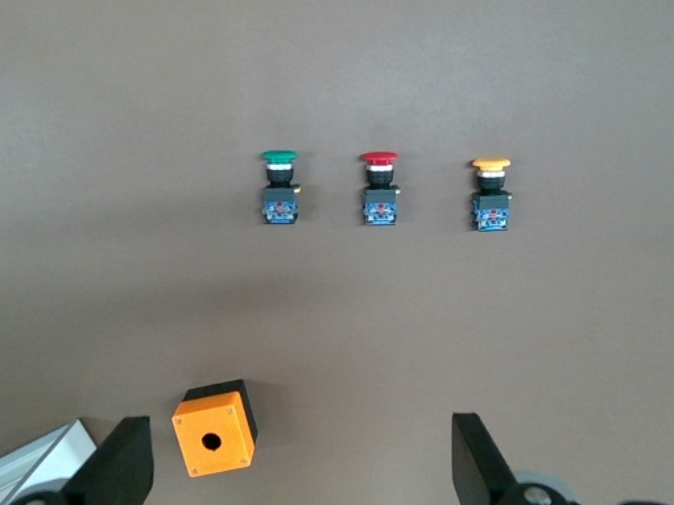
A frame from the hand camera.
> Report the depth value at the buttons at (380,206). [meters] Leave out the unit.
0.552
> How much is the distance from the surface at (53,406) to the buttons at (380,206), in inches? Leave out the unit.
18.7
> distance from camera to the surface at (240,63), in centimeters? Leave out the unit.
54.3
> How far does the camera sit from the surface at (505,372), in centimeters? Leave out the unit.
62.7
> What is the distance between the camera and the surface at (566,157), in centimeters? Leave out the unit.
56.8
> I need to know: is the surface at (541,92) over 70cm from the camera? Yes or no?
no
